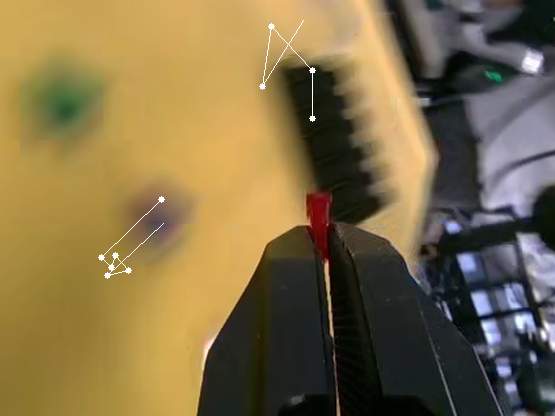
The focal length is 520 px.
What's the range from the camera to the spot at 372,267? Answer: 77 millimeters
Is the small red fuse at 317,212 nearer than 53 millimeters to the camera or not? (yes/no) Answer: no
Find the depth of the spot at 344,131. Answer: 293 millimeters
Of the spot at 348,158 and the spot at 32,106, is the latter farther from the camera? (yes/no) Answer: no
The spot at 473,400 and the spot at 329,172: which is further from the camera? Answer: the spot at 329,172
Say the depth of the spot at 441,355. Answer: 65 millimeters
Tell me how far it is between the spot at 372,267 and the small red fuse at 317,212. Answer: 24 millimeters
